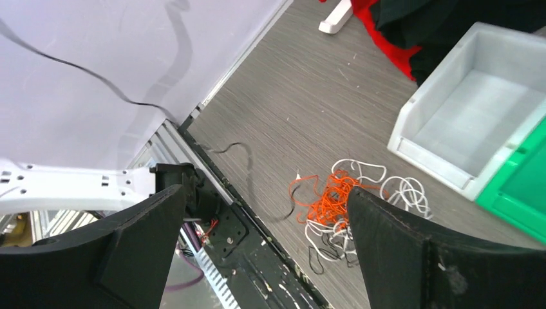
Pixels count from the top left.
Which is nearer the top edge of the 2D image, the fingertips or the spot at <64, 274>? the fingertips
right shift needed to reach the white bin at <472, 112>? yep
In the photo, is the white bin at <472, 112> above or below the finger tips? above
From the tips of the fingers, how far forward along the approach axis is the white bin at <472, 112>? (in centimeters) 20.8
